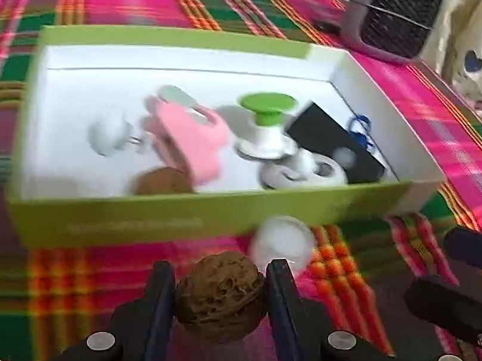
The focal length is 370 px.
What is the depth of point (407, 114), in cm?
32.2
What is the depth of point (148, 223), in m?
0.15
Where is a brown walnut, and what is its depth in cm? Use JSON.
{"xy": [218, 292], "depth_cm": 10.6}
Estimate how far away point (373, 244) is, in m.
0.20
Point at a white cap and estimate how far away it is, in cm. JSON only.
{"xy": [282, 241], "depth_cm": 16.2}
